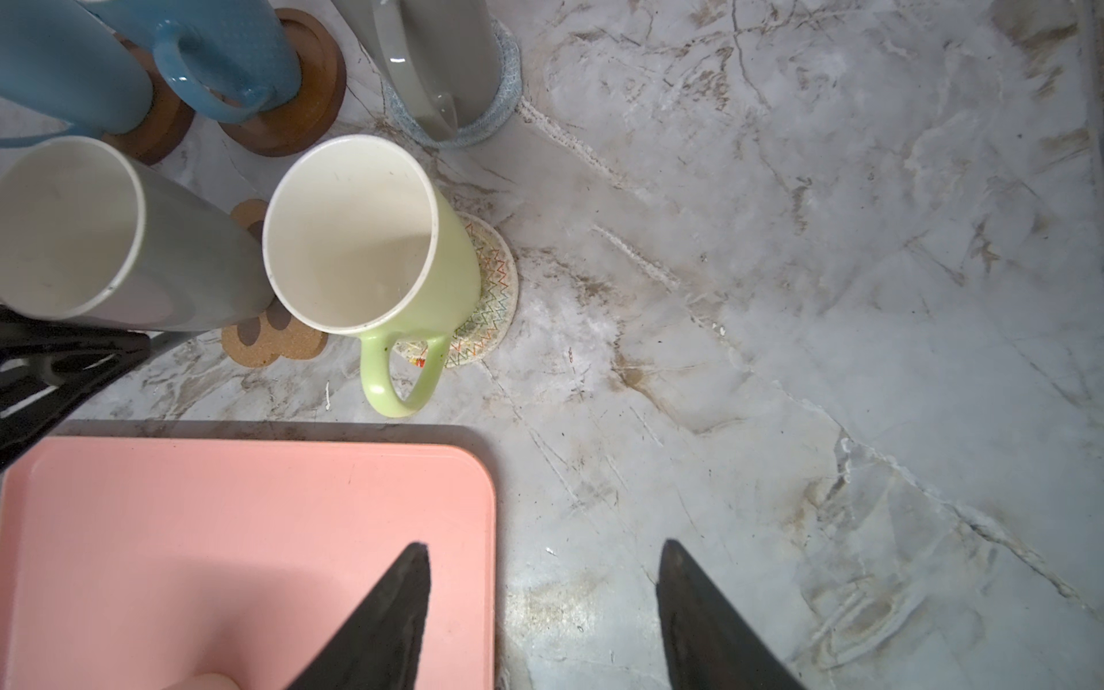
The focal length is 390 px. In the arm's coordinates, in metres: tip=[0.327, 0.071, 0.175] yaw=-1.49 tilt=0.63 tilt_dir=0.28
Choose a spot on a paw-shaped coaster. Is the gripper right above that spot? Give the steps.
Paw-shaped coaster: pixel (273, 336)
Spot straight below the gripper: (579, 465)
Error right in the picture ≈ -0.220 m
Error up in the picture ≈ 0.080 m
Picture right, in the arm's axes = (cos(yaw), sin(yaw)) = (cos(-1.49), sin(-1.49)) = (0.081, -0.997)
Picture up, in the arm's axes = (-sin(yaw), cos(yaw)) = (0.997, 0.081)
Move = error right × picture right + error up × picture up = -0.220 × (0.081, -0.997) + 0.080 × (0.997, 0.081) = (0.062, 0.226) m
Target = tip + move = (0.327, 0.071) + (0.062, 0.226) = (0.389, 0.297) m
Length of the move = √(0.062² + 0.226²) = 0.234 m
Lined up (within 0.02 m)? 0.234 ≥ 0.02, so no
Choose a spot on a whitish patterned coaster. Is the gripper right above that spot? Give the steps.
Whitish patterned coaster: pixel (480, 334)
Spot straight below the gripper: (579, 465)
Error right in the picture ≈ -0.066 m
Error up in the picture ≈ 0.080 m
Picture right, in the arm's axes = (cos(yaw), sin(yaw)) = (cos(-1.49), sin(-1.49)) = (0.081, -0.997)
Picture up, in the arm's axes = (-sin(yaw), cos(yaw)) = (0.997, 0.081)
Move = error right × picture right + error up × picture up = -0.066 × (0.081, -0.997) + 0.080 × (0.997, 0.081) = (0.074, 0.072) m
Target = tip + move = (0.327, 0.071) + (0.074, 0.072) = (0.401, 0.143) m
Length of the move = √(0.074² + 0.072²) = 0.103 m
Lined up (within 0.02 m)? 0.103 ≥ 0.02, so no
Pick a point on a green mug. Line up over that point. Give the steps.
Green mug: pixel (347, 192)
Spot straight below the gripper: (579, 465)
Error right in the picture ≈ -0.113 m
Error up in the picture ≈ 0.135 m
Picture right, in the arm's axes = (cos(yaw), sin(yaw)) = (cos(-1.49), sin(-1.49)) = (0.081, -0.997)
Picture up, in the arm's axes = (-sin(yaw), cos(yaw)) = (0.997, 0.081)
Move = error right × picture right + error up × picture up = -0.113 × (0.081, -0.997) + 0.135 × (0.997, 0.081) = (0.125, 0.124) m
Target = tip + move = (0.327, 0.071) + (0.125, 0.124) = (0.452, 0.195) m
Length of the move = √(0.125² + 0.124²) = 0.176 m
Already lined up (within 0.02 m)? 0.176 ≥ 0.02, so no
